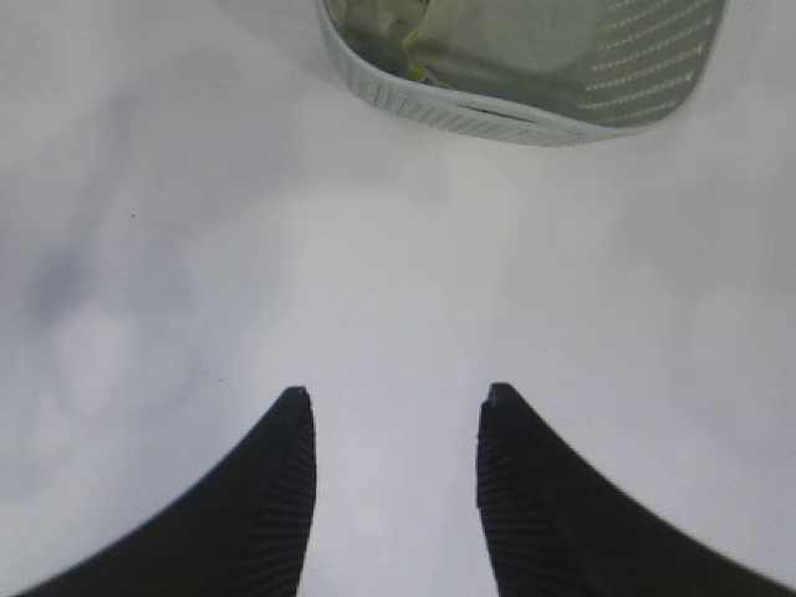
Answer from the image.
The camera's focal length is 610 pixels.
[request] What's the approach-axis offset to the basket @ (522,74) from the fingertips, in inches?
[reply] 9.1 in
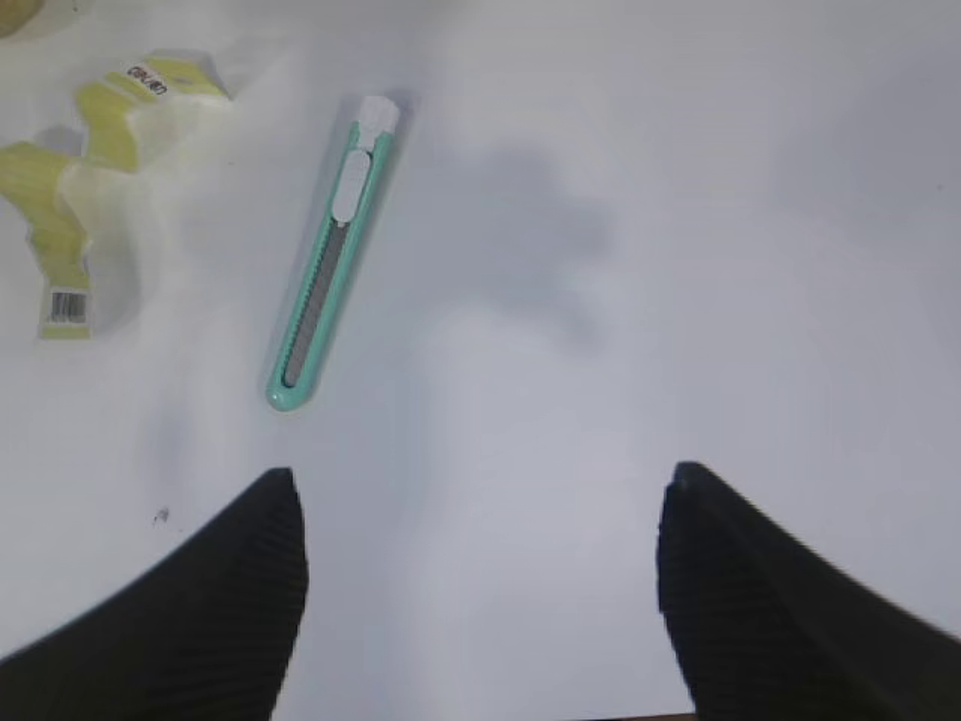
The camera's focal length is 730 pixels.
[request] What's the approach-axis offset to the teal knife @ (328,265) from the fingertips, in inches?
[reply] 6.8 in
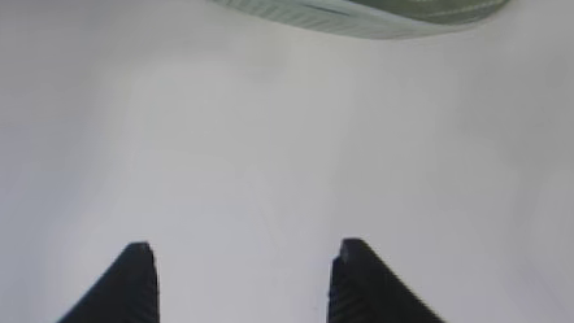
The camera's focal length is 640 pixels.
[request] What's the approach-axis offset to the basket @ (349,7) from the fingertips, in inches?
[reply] 4.8 in
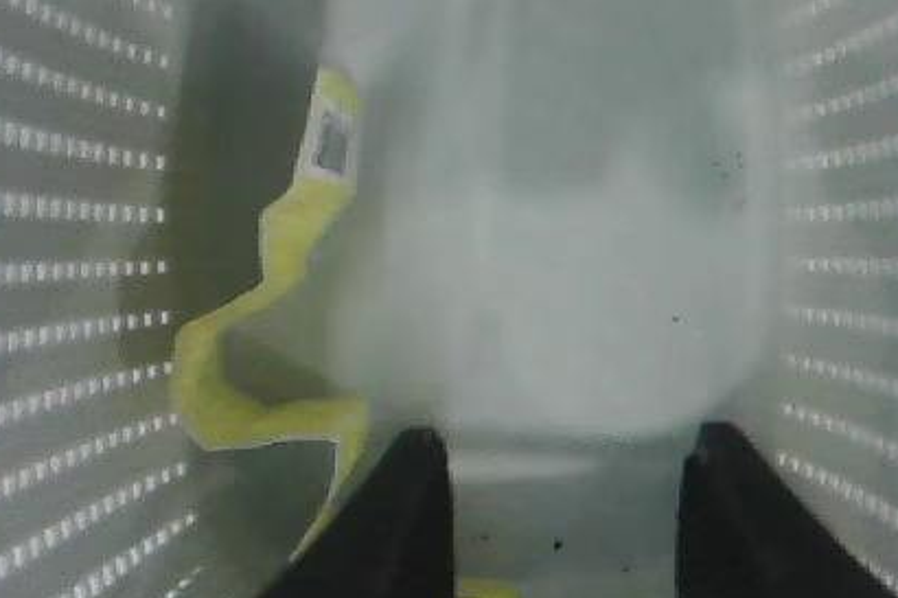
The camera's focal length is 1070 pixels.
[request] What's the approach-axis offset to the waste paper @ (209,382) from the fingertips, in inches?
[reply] 3.4 in
